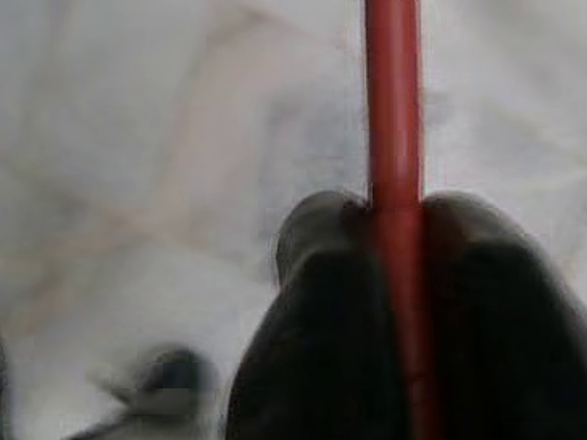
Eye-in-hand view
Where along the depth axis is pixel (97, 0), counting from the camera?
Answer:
65.8 cm.
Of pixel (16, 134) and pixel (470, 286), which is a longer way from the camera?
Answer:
Pixel (16, 134).
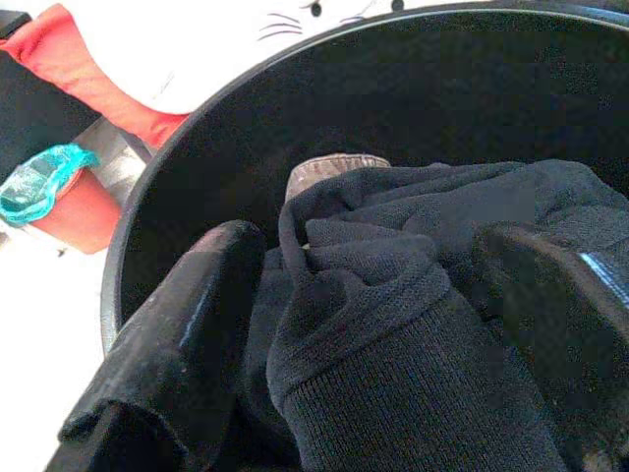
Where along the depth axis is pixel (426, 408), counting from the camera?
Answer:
8.9 cm.
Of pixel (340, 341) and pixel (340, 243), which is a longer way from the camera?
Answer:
Pixel (340, 243).
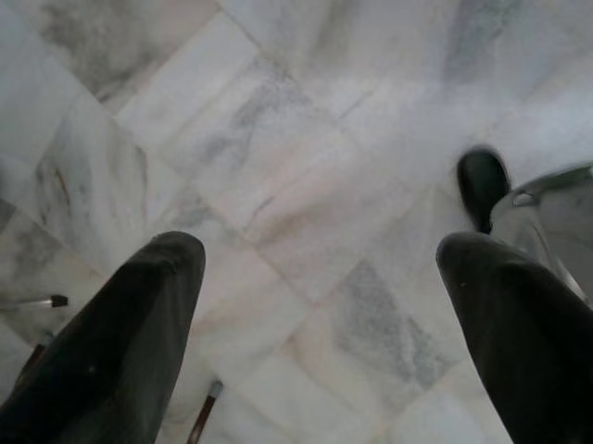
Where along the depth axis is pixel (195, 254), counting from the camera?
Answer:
9.4 cm.
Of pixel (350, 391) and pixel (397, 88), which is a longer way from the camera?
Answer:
Pixel (350, 391).
